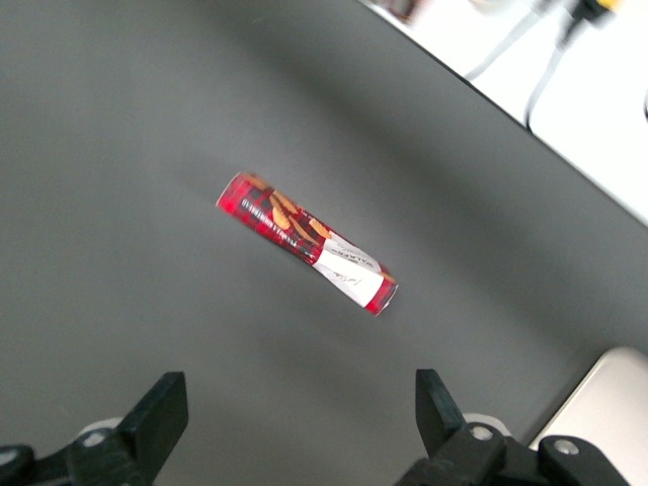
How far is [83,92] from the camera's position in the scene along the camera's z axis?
1.631 ft

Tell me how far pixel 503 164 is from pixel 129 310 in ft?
1.770

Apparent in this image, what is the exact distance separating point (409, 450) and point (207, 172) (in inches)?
18.89

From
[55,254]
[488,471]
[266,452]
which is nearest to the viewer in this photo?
[488,471]

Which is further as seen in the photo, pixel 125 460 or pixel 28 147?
pixel 28 147

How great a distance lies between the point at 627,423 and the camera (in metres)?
0.561

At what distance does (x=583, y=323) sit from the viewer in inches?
21.38

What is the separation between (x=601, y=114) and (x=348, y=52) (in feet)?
1.106

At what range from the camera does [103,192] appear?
1.684 feet

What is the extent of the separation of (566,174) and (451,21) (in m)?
0.248

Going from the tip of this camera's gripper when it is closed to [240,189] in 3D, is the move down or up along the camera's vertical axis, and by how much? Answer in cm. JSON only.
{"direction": "up", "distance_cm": 11.4}

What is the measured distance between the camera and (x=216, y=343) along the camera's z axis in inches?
21.27

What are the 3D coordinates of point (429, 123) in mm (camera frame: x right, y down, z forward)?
(133, -162, 507)

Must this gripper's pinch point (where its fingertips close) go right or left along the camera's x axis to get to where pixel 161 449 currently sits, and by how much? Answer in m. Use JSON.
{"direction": "left", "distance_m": 0.042}

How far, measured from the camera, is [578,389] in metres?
0.553

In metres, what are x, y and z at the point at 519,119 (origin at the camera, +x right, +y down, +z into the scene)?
(0.250, -0.166, 0.506)

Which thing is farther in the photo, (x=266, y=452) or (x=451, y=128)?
(x=266, y=452)

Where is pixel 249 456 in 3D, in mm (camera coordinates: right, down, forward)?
(-111, 299, 561)

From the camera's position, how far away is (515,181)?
51.8cm

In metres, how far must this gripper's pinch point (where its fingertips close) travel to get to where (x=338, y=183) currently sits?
0.379

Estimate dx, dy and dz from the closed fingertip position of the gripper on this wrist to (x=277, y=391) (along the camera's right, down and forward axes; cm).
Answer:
(-5.7, 14.8, 38.6)

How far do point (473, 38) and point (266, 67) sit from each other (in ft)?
0.862

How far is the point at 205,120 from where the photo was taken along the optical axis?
0.503 metres

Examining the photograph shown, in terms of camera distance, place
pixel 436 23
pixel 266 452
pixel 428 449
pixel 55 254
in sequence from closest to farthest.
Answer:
pixel 428 449 → pixel 436 23 → pixel 55 254 → pixel 266 452

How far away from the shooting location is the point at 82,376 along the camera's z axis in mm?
544

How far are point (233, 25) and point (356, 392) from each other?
1.676 feet

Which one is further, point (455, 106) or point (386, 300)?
point (455, 106)
